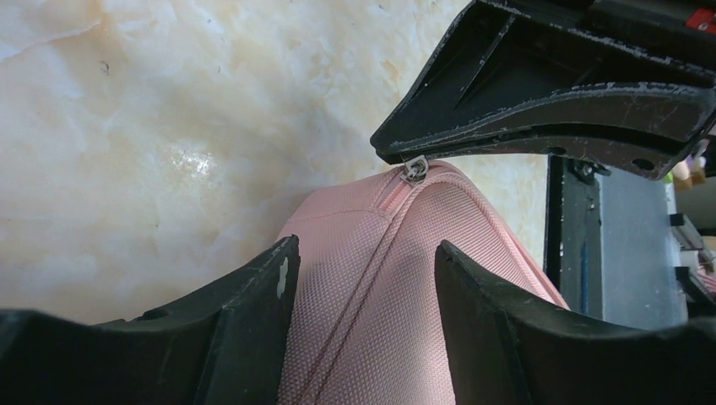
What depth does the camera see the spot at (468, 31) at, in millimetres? Looks like 167 mm.
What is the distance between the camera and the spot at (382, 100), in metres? 0.295 m, roughly.
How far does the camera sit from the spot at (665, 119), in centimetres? Close to 12.2 cm.
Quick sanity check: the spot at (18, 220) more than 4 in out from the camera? Yes
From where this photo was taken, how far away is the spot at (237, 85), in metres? Its depth is about 0.217 m.
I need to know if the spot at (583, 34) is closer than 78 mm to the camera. No
